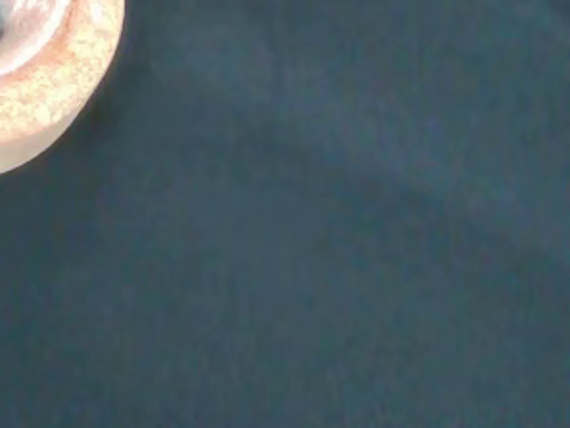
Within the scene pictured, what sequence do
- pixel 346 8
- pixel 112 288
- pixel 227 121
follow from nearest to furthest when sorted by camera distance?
pixel 112 288, pixel 227 121, pixel 346 8

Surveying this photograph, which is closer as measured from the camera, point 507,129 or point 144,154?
point 144,154

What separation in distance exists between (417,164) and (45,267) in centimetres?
10.7

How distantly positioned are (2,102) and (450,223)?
129 millimetres

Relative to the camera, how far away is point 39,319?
0.891 ft

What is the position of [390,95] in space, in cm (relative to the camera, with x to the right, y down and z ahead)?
(2.9, -3.2, 32.3)

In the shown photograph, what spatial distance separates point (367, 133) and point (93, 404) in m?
0.105

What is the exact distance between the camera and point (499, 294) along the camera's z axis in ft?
1.056

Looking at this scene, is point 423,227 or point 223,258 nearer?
point 223,258

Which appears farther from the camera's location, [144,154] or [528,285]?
[528,285]

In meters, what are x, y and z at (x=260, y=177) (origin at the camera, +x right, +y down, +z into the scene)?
(-0.006, -0.009, 0.302)

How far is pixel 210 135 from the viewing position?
0.983 ft

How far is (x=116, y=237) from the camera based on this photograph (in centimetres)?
28.4

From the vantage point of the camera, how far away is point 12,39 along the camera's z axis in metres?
0.252

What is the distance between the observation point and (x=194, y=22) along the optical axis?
1.001 feet

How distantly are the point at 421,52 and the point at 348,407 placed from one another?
102 mm

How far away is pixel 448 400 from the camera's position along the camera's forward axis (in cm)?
30.9

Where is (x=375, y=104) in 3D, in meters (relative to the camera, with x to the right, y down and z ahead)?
(0.024, -0.030, 0.320)

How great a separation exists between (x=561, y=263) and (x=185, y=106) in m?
0.115

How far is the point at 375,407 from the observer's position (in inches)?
11.81

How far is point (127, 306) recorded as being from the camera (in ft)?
0.922

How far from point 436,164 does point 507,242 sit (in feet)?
0.096

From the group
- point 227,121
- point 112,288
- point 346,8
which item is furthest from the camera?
point 346,8
